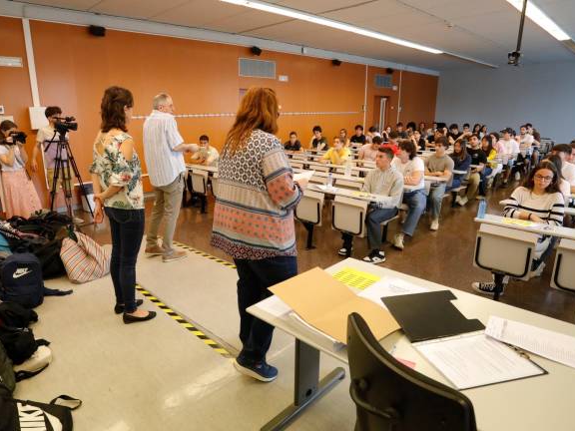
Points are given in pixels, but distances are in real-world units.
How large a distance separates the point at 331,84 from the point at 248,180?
10405 mm

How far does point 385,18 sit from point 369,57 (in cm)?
552

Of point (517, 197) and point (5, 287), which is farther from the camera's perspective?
point (517, 197)

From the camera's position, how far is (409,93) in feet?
49.9

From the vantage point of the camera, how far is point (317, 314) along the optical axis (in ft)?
4.71

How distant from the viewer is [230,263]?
403cm

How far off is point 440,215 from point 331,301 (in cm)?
543

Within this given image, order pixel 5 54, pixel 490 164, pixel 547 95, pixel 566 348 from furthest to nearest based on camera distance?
pixel 547 95, pixel 490 164, pixel 5 54, pixel 566 348

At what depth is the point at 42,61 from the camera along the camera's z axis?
5664 millimetres

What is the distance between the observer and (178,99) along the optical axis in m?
7.66

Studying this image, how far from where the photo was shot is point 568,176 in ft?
15.7

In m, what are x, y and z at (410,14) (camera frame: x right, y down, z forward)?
(2.04, -3.36, 6.81)

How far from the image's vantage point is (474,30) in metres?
8.35

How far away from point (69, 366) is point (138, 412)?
667mm

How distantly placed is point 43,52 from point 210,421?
606cm

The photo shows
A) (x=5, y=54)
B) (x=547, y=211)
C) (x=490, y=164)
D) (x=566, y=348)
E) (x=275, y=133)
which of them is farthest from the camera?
(x=490, y=164)

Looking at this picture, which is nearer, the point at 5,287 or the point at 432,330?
the point at 432,330

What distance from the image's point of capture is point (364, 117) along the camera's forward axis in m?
13.1

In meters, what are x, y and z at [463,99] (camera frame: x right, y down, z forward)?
(7.01, -4.67, 16.56)

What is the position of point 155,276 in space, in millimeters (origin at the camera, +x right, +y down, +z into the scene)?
(-1257, 582, 3642)

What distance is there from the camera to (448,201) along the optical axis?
7550 millimetres

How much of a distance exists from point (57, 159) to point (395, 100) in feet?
40.5

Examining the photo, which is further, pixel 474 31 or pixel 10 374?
pixel 474 31
